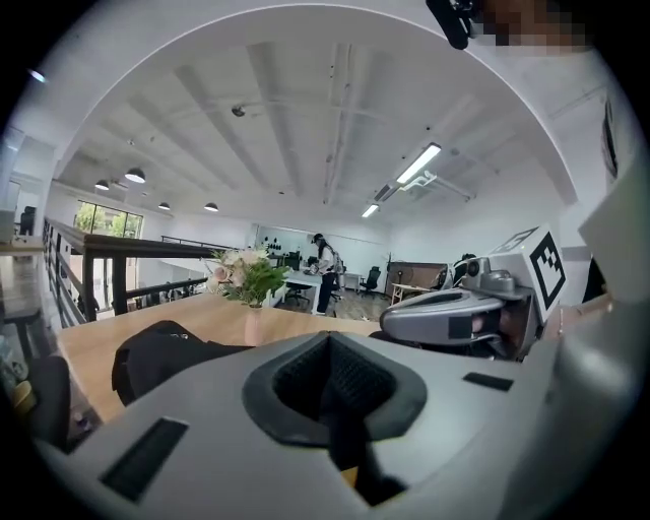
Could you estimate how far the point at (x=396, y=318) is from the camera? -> The point at (x=396, y=318) appears at a camera distance of 0.12 meters.
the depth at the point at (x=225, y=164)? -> The photo places the point at (x=225, y=164) at a depth of 3.76 meters.
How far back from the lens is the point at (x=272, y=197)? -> The point at (x=272, y=197) is at a depth of 5.50 meters.
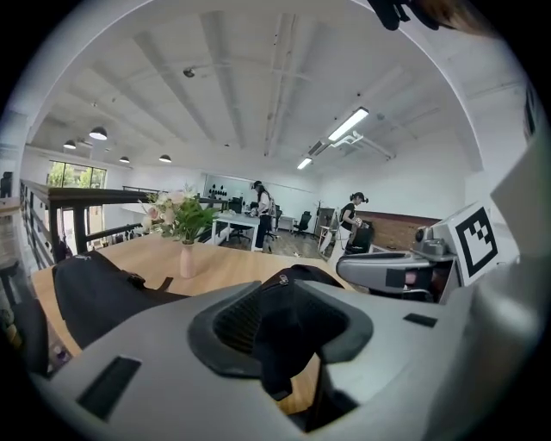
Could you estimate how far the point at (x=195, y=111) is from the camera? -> The point at (x=195, y=111) appears at a camera distance of 2.88 meters.
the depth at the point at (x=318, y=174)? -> The photo places the point at (x=318, y=174) at a depth of 5.52 meters.
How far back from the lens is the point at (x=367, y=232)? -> The point at (x=367, y=232) is at a depth of 2.85 meters.
